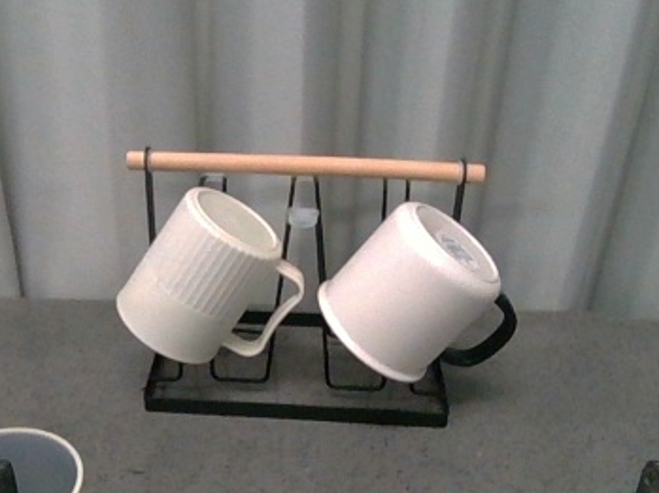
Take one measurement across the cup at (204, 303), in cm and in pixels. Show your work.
Real size ≈ 11.3 cm
Opposite edges: (168, 356), (261, 220)
Size in the image = sqrt((261 - 168)^2 + (356 - 220)^2) = 165 px
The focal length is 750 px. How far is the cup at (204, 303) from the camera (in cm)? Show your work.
Distance = focal length * real size / size in the image = 750 * 11.3 / 165 = 51.4 cm
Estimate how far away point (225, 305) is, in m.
0.500
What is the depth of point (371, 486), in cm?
49.9
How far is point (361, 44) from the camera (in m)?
0.625
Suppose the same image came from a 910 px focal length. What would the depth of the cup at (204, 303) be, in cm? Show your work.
Distance = focal length * real size / size in the image = 910 * 11.3 / 165 = 62.3 cm
